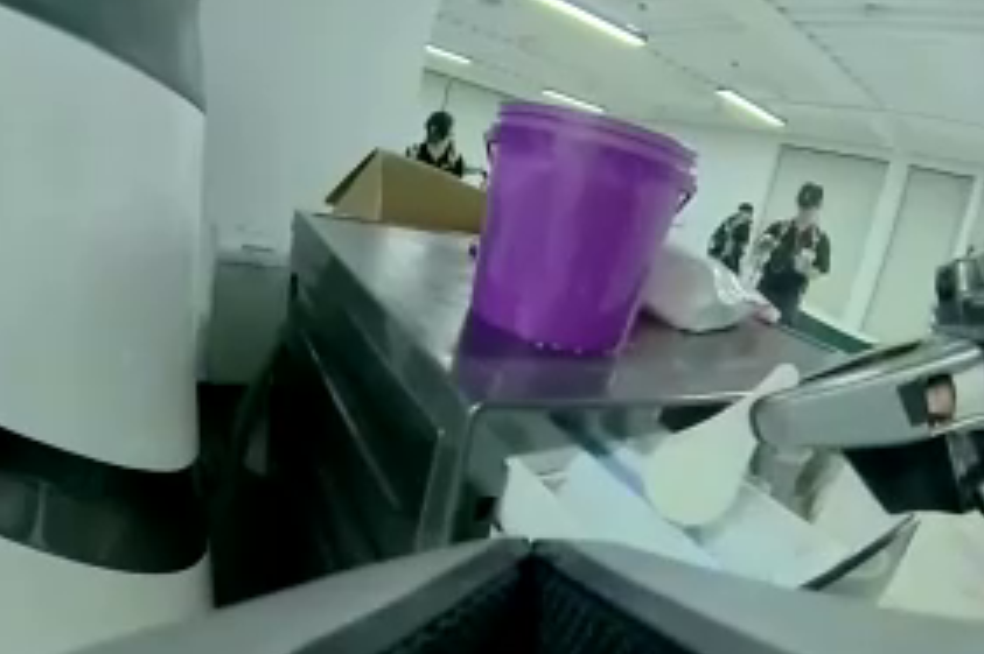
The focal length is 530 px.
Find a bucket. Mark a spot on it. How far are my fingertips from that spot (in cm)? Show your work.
Where the fingertips would meet: at (556, 520), depth: about 11.0 cm
Bucket: at (583, 229), depth: about 36.5 cm
Forward = object depth - fingertip depth = 36.5 - 11.0 = 25.5 cm
Right of the fingertips: about 3.6 cm
Down from the fingertips: about -8.8 cm
Total distance = sqrt(forward^2 + right^2 + down^2) = sqrt(25.5^2 + 3.6^2 + (-8.8)^2) = 27.2 cm
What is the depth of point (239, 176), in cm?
145.1
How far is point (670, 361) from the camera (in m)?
0.421
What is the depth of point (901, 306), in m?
4.826
